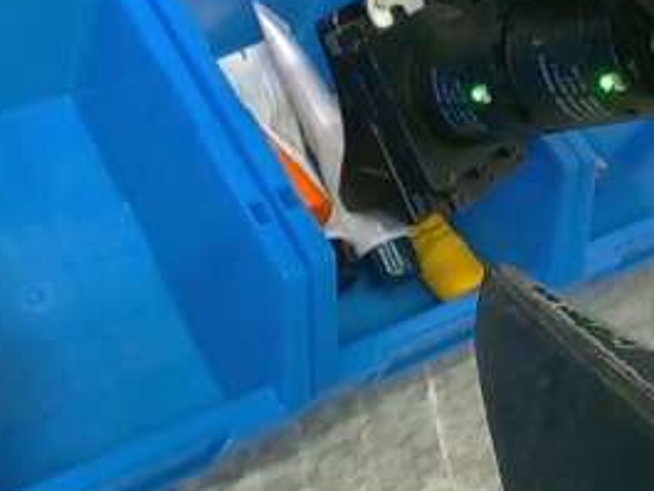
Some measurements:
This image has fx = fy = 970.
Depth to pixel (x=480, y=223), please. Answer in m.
0.525 m.

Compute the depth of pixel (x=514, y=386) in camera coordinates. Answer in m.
The depth is 0.132 m.

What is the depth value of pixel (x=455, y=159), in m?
Pixel (x=455, y=159) sits about 0.413 m away.

